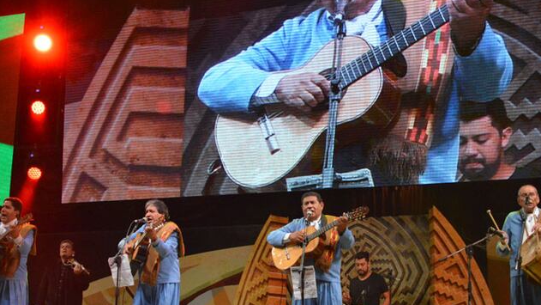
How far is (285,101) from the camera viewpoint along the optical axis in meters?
9.17

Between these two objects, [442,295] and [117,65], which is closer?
[442,295]

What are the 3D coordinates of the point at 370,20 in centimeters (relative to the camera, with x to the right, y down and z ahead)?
(105, -138, 898)

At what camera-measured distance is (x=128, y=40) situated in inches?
396

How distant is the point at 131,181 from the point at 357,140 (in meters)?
2.65

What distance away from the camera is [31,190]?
1044 centimetres

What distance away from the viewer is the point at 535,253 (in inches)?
267

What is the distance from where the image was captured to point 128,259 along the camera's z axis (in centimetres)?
740

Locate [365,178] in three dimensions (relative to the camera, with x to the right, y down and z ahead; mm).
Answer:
(970, 262, 8759)

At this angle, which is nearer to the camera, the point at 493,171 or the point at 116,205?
the point at 493,171

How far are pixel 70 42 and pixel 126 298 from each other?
123 inches

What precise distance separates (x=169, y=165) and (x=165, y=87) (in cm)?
92

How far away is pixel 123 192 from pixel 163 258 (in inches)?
95.1

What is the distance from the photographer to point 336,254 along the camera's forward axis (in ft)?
23.1

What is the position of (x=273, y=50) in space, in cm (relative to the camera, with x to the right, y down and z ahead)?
(4, -112, 939)

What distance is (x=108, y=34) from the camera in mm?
10161

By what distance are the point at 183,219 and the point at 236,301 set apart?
1.12m

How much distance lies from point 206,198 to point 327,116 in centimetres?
166

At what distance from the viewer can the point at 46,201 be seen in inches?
409

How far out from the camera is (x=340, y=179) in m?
8.85
